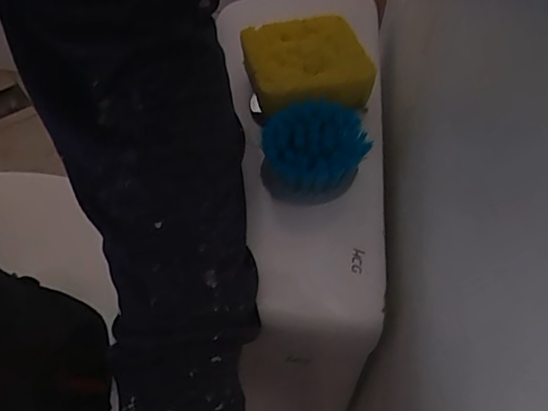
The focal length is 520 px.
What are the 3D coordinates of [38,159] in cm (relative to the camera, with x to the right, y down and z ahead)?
(-59.2, -11.7, 130.1)

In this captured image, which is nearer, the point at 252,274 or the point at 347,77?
the point at 252,274

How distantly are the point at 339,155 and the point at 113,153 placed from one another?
129 mm

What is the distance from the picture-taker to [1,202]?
0.75 metres

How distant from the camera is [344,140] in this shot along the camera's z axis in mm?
309

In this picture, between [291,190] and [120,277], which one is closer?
[120,277]

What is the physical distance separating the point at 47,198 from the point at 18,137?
68.9 centimetres

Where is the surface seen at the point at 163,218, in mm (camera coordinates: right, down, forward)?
(-58, 7, 270)

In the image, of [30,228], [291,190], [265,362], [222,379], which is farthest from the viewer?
[30,228]

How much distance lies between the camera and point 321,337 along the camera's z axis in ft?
1.06

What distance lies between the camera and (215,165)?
294mm

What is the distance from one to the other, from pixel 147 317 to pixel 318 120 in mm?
150

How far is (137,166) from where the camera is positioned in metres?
0.28

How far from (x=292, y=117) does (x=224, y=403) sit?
0.17 m

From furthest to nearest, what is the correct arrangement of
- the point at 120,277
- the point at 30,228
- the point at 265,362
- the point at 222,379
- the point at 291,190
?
the point at 30,228 > the point at 265,362 > the point at 291,190 > the point at 120,277 > the point at 222,379

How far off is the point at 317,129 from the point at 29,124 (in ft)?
4.14

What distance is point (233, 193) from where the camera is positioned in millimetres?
301

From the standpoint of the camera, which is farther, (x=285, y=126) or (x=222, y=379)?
(x=285, y=126)

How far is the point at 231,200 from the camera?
29.7cm

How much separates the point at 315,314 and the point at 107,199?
14.5 cm

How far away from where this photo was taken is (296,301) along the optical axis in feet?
1.10

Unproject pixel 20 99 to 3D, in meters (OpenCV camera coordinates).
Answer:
(-0.706, -0.296, 1.437)

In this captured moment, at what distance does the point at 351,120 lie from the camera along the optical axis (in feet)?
1.06
